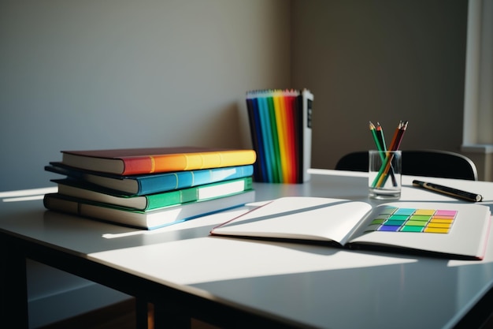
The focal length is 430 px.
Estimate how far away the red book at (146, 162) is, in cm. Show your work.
Edge pixels: (62, 163), (256, 156)
True size across the view ≈ 31.7 cm
Size in the image = √((256 - 62)² + (163 - 156)²) = 194 px
Distance = focal length · true size / size in the image = 430 · 31.7 / 194 = 70.3 cm
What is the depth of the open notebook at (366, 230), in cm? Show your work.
Edge pixels: (220, 225), (486, 247)
True size across the view ≈ 36.7 cm
Size in the image = √((486 - 220)² + (247 - 225)²) = 267 px
Distance = focal length · true size / size in the image = 430 · 36.7 / 267 = 59.1 cm
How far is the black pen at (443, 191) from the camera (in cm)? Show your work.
Edge pixels: (412, 182), (482, 200)
True size across the view ≈ 15.1 cm
Size in the image = √((482 - 412)² + (200 - 182)²) = 72 px
Distance = focal length · true size / size in the image = 430 · 15.1 / 72 = 90.2 cm
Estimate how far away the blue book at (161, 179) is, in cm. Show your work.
Edge pixels: (44, 169), (253, 173)
True size across the view ≈ 32.6 cm
Size in the image = √((253 - 44)² + (173 - 169)²) = 209 px
Distance = focal length · true size / size in the image = 430 · 32.6 / 209 = 67.1 cm
